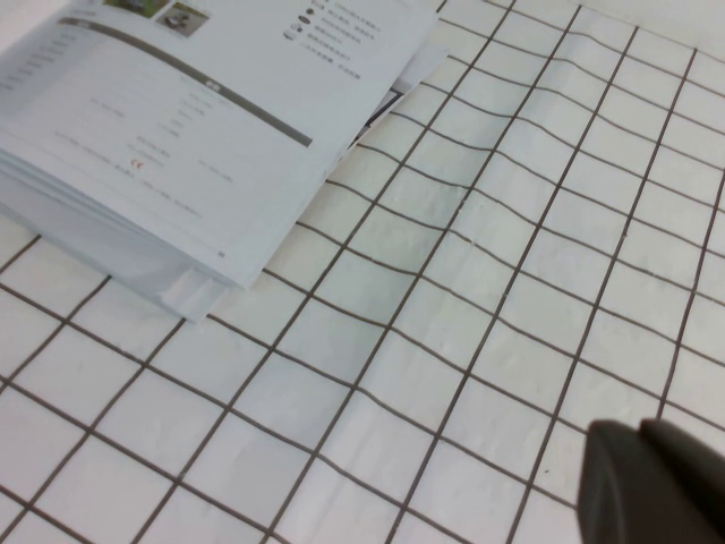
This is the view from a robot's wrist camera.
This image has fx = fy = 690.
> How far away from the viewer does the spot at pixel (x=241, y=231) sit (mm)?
around 389 mm
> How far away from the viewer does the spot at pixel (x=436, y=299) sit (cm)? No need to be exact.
around 40 cm
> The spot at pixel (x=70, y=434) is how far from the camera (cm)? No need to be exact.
around 33 cm
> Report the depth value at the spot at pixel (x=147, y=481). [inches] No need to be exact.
around 13 in
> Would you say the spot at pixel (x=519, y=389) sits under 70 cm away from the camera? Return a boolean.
true
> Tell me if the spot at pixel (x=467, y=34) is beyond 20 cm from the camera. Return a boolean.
true
